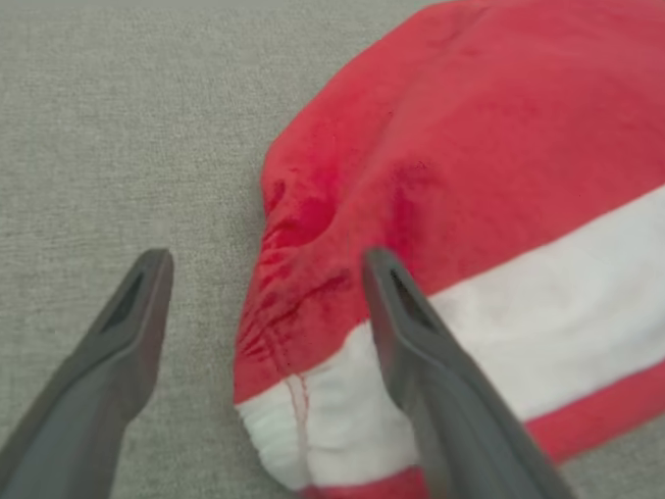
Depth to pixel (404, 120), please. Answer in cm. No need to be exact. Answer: approximately 14 centimetres
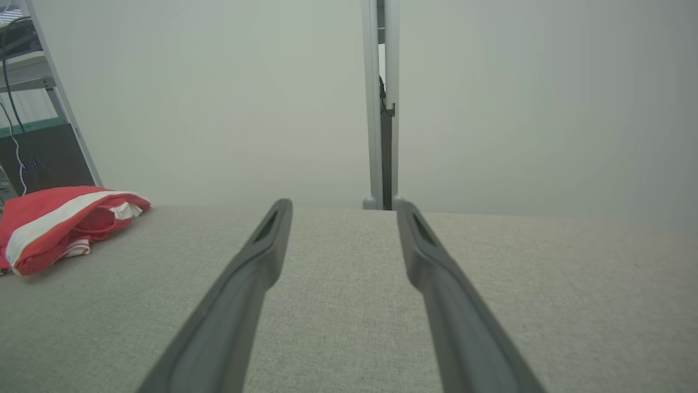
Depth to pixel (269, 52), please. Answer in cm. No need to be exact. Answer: approximately 68 centimetres
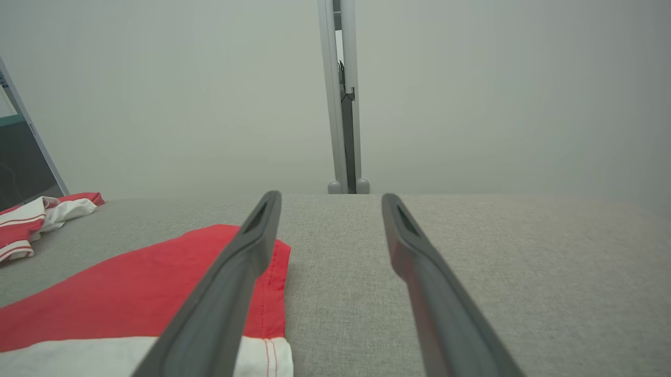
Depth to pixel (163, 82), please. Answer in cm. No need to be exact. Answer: approximately 70 centimetres
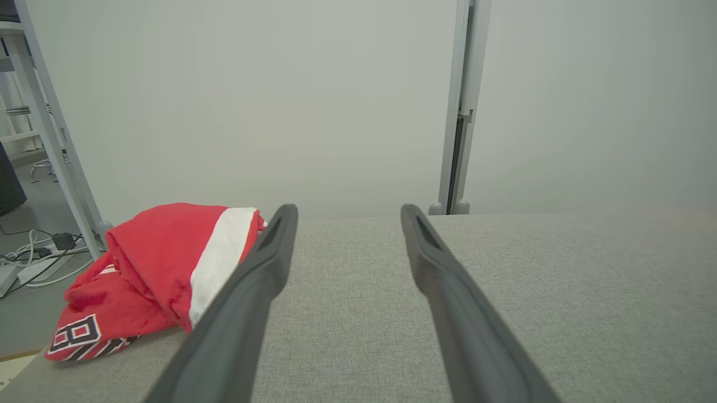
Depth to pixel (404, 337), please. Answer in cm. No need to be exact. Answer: approximately 25 centimetres
